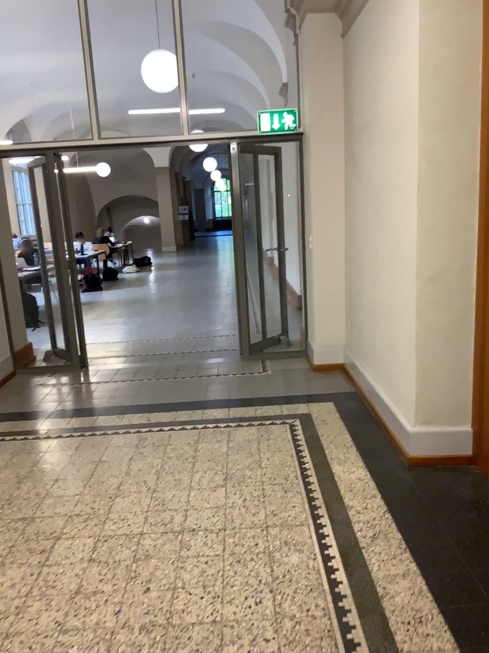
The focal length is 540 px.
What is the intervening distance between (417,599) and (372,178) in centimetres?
272

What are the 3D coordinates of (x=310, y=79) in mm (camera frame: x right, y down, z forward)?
(575, -2049, 4645)

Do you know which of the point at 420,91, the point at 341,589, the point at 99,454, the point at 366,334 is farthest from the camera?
the point at 366,334

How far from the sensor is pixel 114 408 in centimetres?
429

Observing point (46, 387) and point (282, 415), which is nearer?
point (282, 415)

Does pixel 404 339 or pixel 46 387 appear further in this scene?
pixel 46 387

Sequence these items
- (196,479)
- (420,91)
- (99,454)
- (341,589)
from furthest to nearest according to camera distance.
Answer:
(99,454) → (196,479) → (420,91) → (341,589)

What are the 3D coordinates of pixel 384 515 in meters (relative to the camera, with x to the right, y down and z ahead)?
(0.68, 0.94, 2.62)

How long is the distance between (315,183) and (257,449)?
96.6 inches

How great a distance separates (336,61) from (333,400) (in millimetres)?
2815

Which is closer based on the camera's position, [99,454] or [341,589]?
[341,589]

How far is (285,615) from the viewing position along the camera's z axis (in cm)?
203

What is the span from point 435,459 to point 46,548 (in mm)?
2112

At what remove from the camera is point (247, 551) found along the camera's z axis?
7.97ft

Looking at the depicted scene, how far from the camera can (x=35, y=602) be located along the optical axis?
219 centimetres

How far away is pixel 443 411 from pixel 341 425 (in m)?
0.79

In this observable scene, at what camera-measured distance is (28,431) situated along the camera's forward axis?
394 cm

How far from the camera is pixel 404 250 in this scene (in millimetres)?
3027

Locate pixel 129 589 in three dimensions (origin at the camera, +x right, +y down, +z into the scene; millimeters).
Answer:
(-464, 1102, 2223)

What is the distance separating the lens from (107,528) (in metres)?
2.67

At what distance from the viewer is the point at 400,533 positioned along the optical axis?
247cm

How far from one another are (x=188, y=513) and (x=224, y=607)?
0.71 meters

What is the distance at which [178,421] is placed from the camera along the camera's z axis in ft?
13.1
